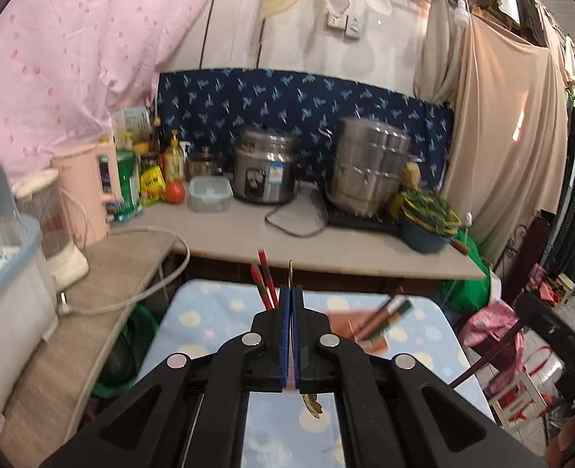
What is the distance between the camera and the spot at pixel (x=286, y=310) (millimetres)? Tell me briefly.
Answer:
102 mm, roughly.
For this photo, is the navy leaf-print cloth near (x=302, y=103) or the lidded plastic box near (x=208, y=193) closer to the camera? Tell me briefly.
Answer:
The lidded plastic box, by the look of it.
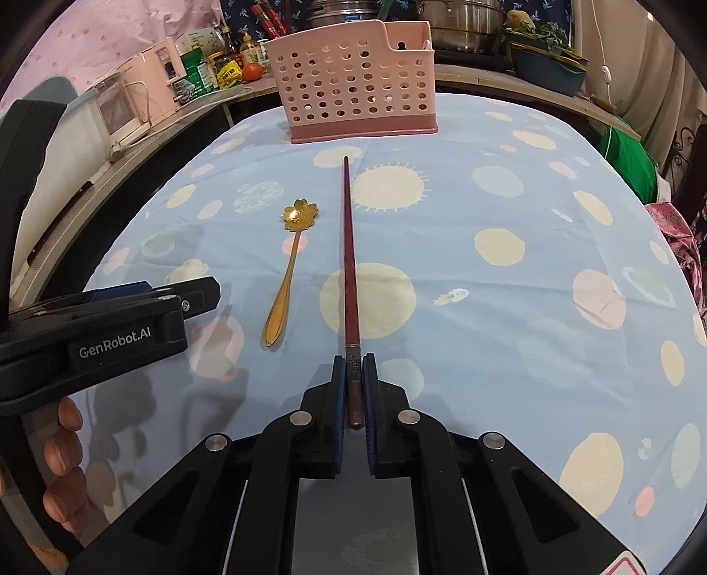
What is the distance between the camera and the dark red chopstick near (x=348, y=247) (millimetres)? Tell me briefly.
Answer:
169 mm, roughly.
For this photo, is the spot at pixel (x=208, y=301) or the spot at pixel (x=202, y=195) closer to the camera? Tell me briefly.
Answer:
The spot at pixel (x=208, y=301), by the look of it.
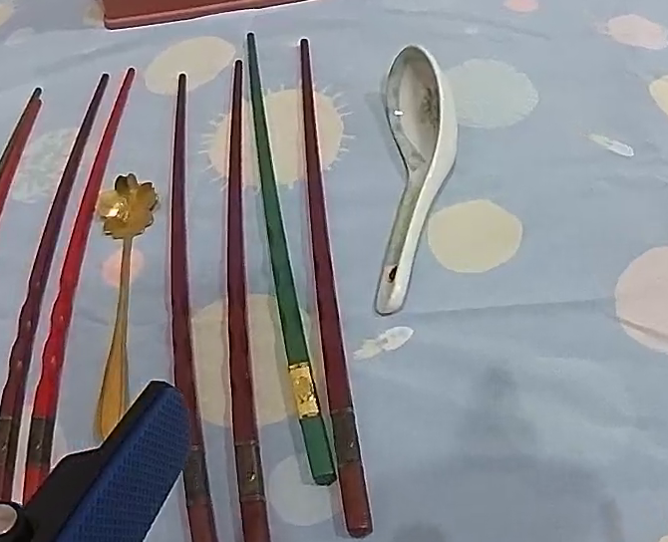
What is the distance between the camera and the maroon chopsticks near (x=240, y=303) (millimetres)? Tell me briefly.
Answer:
219 mm, roughly.
For this photo, is the spot at pixel (x=532, y=512) or the spot at pixel (x=341, y=373) closer to the camera? Tell me briefly.
Answer:
The spot at pixel (x=532, y=512), by the look of it.
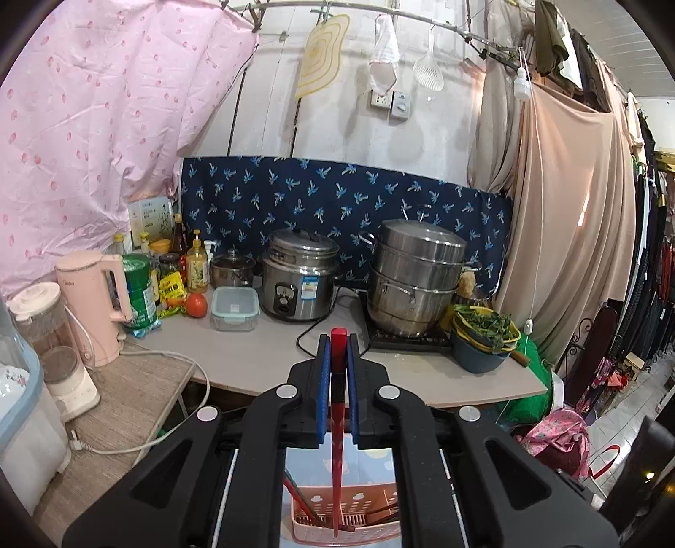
What is the distance between the camera and the spot at pixel (x=317, y=461) (millimetres)? Tell me briefly.
Answer:
401 mm, roughly.
For this photo, is the spot at pixel (x=468, y=314) or the spot at pixel (x=186, y=279) closer to the camera? Tell me briefly.
Answer:
The spot at pixel (x=468, y=314), by the look of it.
